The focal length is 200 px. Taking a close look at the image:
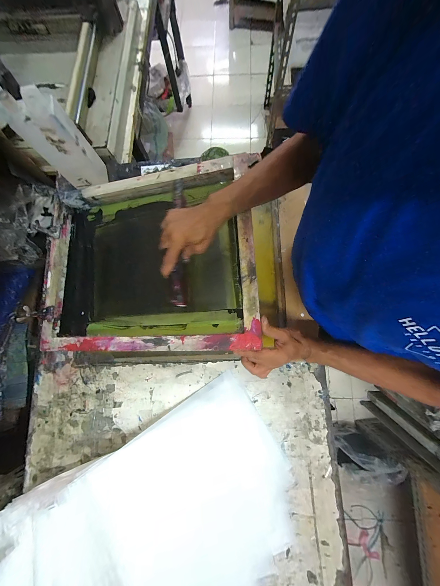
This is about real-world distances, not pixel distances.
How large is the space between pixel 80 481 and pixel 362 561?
151.8 centimetres

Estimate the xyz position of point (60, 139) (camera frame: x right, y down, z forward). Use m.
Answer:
(-0.346, -0.333, 0.441)

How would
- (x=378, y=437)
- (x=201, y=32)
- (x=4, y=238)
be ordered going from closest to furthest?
(x=4, y=238), (x=378, y=437), (x=201, y=32)

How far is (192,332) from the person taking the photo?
43.4cm

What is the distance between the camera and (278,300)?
20.89 inches

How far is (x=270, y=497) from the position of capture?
442 mm

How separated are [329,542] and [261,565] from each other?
5.85 inches

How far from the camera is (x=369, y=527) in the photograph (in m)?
1.04

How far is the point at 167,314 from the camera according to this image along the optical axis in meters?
0.46

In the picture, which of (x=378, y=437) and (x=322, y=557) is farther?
(x=378, y=437)

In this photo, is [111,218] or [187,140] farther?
[187,140]

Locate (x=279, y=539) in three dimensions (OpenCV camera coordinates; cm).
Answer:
(12.4, 51.3, 42.2)

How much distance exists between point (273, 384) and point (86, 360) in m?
0.46

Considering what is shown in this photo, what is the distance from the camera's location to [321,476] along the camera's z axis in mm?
446

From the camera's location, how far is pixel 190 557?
407 millimetres

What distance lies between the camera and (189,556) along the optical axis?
406 millimetres

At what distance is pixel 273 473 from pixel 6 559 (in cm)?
50.7

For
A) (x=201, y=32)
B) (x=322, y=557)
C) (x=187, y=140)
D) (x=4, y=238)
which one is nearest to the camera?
(x=322, y=557)

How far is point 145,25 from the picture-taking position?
0.78m

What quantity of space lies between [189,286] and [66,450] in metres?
0.48

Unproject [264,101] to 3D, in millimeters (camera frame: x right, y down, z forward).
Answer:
(328, -1411, 1496)

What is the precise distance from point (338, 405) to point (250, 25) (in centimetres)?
285.1

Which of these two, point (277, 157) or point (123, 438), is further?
point (123, 438)
